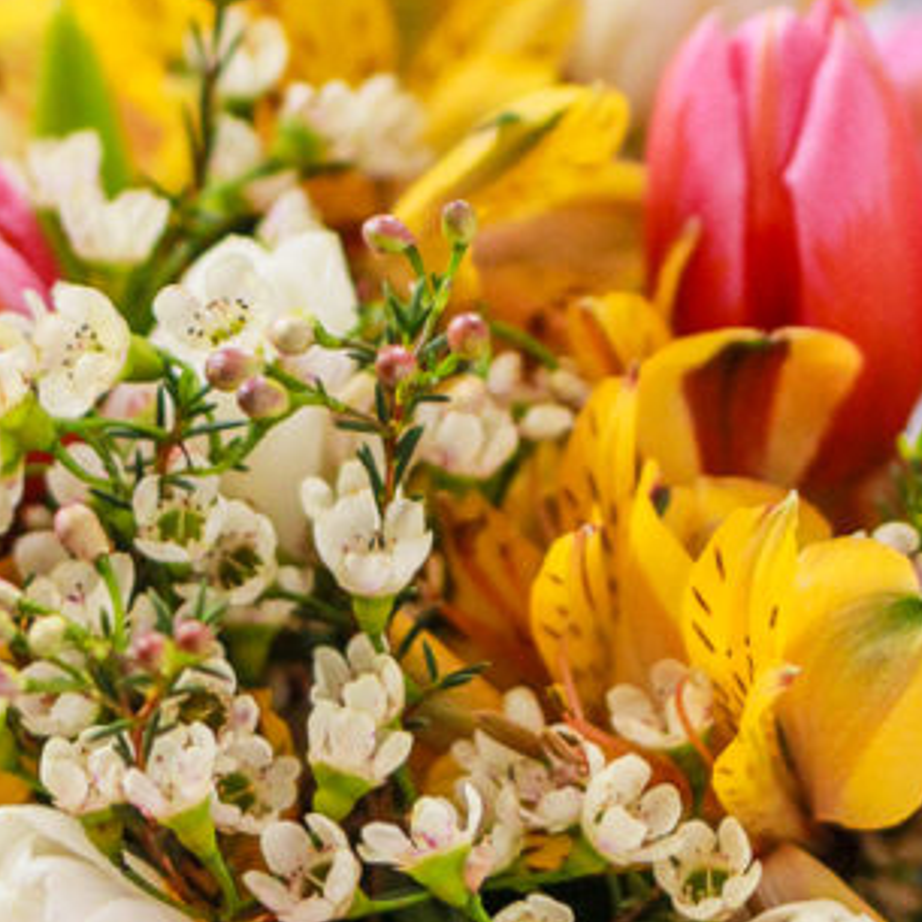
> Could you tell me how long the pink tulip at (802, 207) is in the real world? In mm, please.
50 mm.
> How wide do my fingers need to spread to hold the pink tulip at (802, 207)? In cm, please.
Approximately 3.2 cm.
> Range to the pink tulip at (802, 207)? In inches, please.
17.9 in, roughly.
